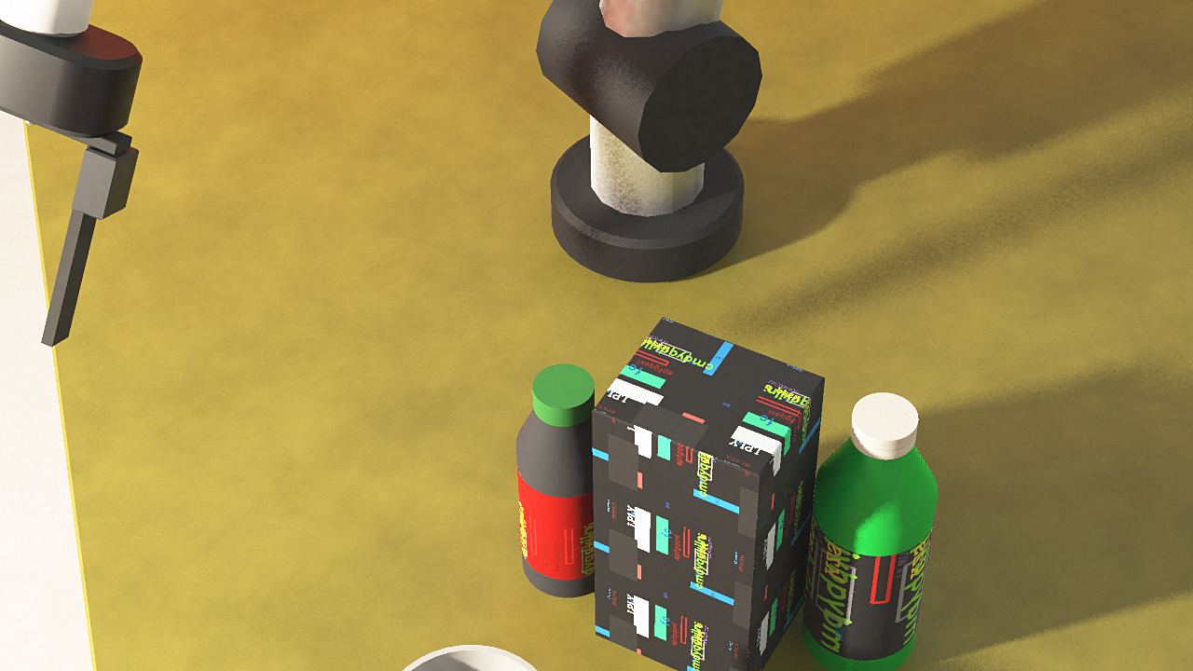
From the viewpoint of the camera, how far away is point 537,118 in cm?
138.6

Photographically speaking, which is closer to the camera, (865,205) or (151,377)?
(151,377)

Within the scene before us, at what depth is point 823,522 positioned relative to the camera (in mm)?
1009

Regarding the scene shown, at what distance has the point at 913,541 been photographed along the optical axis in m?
1.00

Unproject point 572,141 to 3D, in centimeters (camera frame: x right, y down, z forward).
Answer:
(-1.5, -12.5, 137.0)

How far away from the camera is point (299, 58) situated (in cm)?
143.4

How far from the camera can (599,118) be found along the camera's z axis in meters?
1.22

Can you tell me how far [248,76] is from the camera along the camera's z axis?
1.42 meters

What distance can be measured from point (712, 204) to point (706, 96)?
9.3 cm

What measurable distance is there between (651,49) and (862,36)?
31.2cm

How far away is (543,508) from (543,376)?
7.1cm

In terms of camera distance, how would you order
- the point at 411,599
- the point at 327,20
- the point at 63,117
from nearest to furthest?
the point at 63,117 → the point at 411,599 → the point at 327,20

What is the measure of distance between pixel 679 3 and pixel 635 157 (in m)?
0.11

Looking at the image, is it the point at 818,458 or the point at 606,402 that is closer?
the point at 606,402

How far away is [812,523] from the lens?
102.9 cm

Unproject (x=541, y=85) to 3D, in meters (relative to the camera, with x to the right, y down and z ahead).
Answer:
(-0.037, -0.165, 1.411)

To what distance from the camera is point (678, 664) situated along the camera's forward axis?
1.07 m

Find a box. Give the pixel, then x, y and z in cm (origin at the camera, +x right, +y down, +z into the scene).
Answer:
[703,500], at (4.9, 7.6, 97.4)
